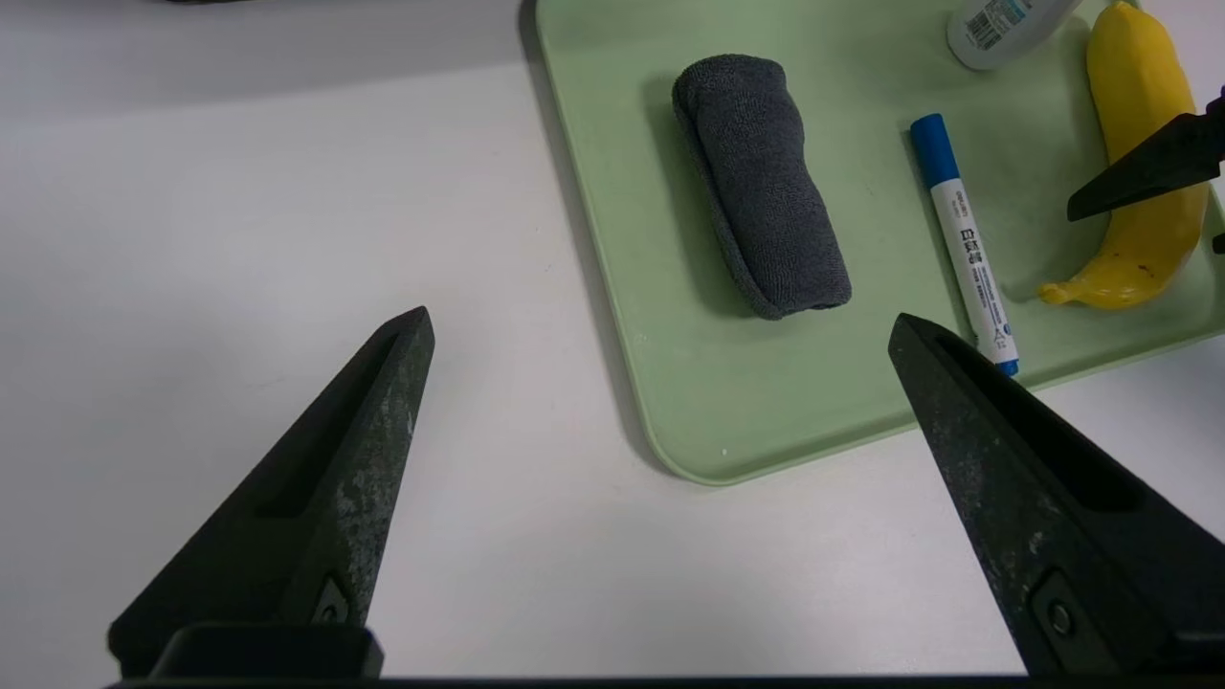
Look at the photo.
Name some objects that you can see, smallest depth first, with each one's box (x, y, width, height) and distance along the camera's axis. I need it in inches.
dark gray folded cloth: [672, 55, 179, 265], 10.8 in
green tray: [537, 0, 688, 484], 11.5 in
blue and white marker: [910, 114, 109, 262], 12.4 in
yellow banana: [1039, 2, 170, 307], 13.8 in

